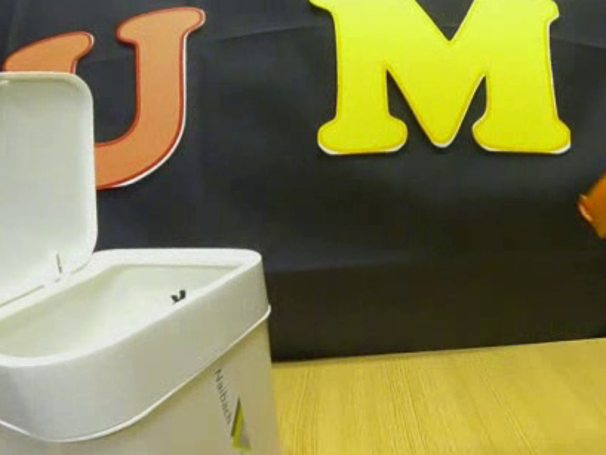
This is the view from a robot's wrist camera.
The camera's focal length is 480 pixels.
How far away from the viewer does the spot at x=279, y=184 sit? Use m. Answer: 0.595 meters
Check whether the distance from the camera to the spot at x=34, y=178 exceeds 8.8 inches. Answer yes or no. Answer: Yes
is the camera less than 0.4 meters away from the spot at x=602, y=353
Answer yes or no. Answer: No
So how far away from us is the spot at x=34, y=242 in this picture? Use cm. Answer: 33.0 centimeters
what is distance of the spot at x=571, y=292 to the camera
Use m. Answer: 0.631 meters
